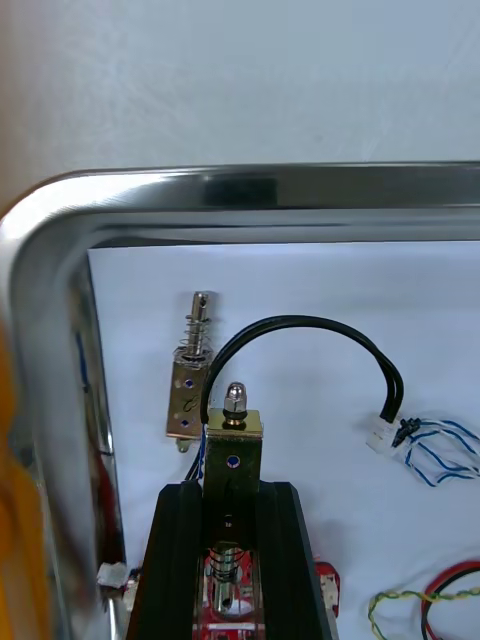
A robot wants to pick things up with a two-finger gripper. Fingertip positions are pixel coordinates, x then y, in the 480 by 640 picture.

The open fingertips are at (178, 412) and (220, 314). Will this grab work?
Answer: No

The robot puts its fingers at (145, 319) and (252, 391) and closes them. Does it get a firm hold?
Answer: Yes

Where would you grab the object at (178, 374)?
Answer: [[147, 340], [249, 388]]

